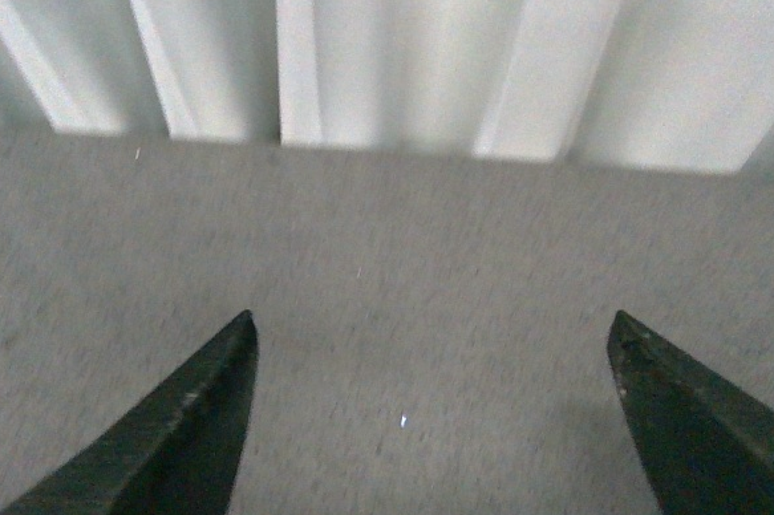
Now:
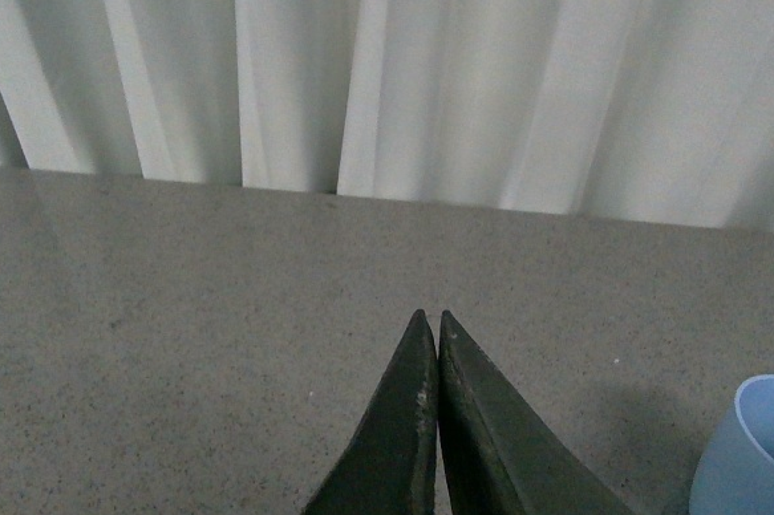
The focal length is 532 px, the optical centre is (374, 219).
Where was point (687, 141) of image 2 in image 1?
[704, 76]
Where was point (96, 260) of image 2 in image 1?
out of view
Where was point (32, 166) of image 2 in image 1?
out of view
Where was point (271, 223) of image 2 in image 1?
[201, 188]
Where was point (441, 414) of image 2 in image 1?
on the gripper
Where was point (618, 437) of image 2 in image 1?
[581, 478]
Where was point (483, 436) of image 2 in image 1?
on the gripper
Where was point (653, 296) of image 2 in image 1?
[643, 276]
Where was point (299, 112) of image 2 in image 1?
[221, 48]
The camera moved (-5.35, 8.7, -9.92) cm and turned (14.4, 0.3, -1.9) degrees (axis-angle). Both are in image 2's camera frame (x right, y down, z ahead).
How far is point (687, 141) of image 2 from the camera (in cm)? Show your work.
In image 1: (704, 76)
Lens distortion: small
Corrected for the turn = (704, 76) rotated by (-14.4, -0.3, 1.9) degrees = (692, 224)
Disparity in y = 224 − 141 = 83 px
Pixels from centre = 224 − 219 = 5 px
Depth = (focal length × move down − pixels from centre × move ahead) / disparity = (532 × 8.7 − 5 × (-9.92)) / 83 = (4628.4 − (-49.6)) / 83 = 4678 / 83 = 56.4 cm
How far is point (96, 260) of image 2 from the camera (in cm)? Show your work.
In image 1: out of view, so can't triangulate
Depth by eye ≈ 53.4 cm
